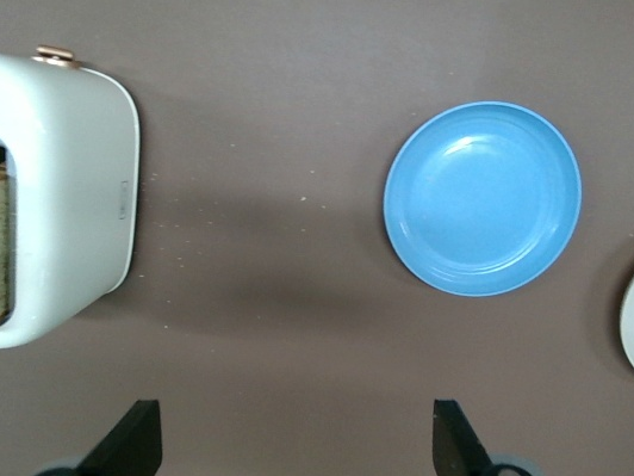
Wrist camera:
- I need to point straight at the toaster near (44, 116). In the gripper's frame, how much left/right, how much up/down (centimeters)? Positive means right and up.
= [-18.9, 13.1]
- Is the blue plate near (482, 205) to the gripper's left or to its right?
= right
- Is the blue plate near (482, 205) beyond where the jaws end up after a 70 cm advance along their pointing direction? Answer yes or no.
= No
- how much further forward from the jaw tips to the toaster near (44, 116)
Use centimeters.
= 16.8
